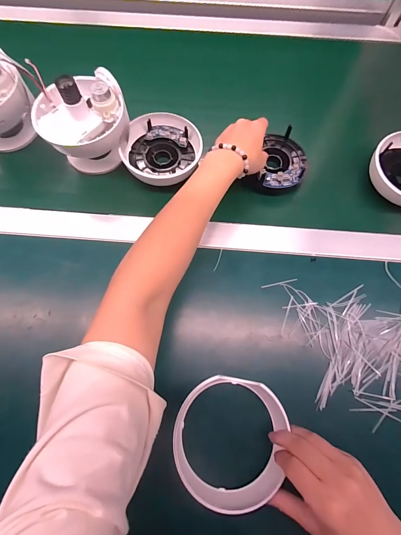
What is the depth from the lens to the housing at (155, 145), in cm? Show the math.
Edge pixels: (118, 148), (203, 148)
Real size across the view ~ 12.5 cm
Size in pixels = 203 - 118 = 85 px
Focal length ~ 270 px
Depth = focal length * real size / size in pixels = 270 * 12.5 / 85 = 39.7 cm
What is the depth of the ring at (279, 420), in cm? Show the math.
Edge pixels: (230, 376), (230, 514)
Real size across the view ~ 14.1 cm
Size in pixels = 514 - 376 = 138 px
Depth = focal length * real size / size in pixels = 270 * 14.1 / 138 = 27.6 cm
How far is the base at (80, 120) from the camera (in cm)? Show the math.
Edge pixels: (97, 67), (97, 174)
Real size across the view ~ 15.1 cm
Size in pixels = 174 - 67 = 107 px
Depth = focal length * real size / size in pixels = 270 * 15.1 / 107 = 38.1 cm
